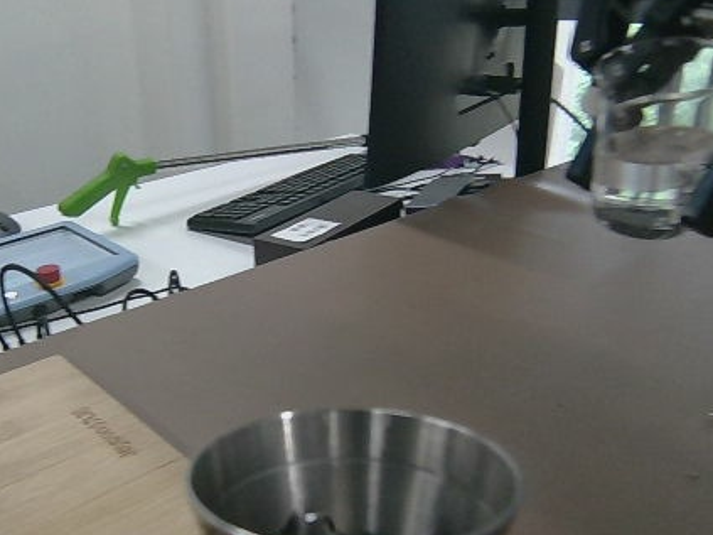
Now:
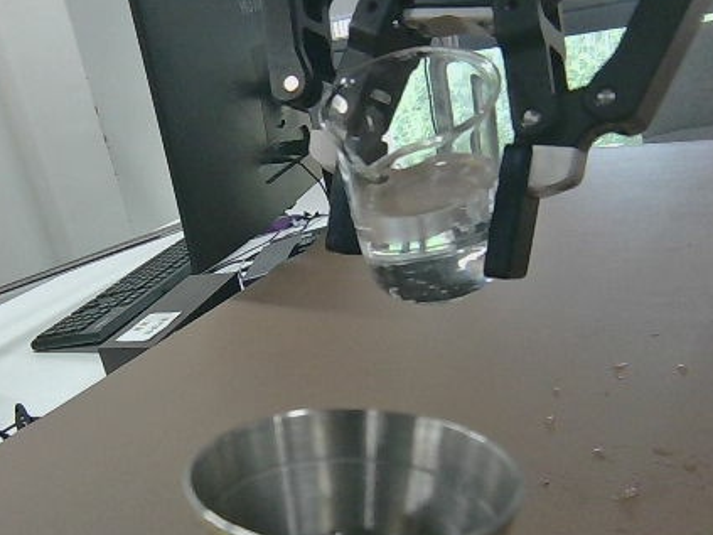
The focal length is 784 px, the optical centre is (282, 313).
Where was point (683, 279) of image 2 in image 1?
out of view
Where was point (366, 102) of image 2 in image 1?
moved
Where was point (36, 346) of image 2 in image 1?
[191, 224]
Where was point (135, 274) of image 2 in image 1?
[299, 177]
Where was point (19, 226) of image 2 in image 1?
[190, 110]
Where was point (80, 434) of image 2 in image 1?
[228, 311]
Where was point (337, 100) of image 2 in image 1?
moved
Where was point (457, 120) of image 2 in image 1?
moved
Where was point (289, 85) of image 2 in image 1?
moved
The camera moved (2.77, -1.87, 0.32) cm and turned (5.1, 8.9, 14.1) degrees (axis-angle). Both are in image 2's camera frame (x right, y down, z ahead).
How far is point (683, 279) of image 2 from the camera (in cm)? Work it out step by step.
Same point in image 1: out of view, so can't triangulate
Estimated depth ≈ 68.5 cm
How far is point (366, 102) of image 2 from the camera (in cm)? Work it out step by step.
Same point in image 1: it moved, so can't triangulate
Estimated depth ≈ 21.0 cm
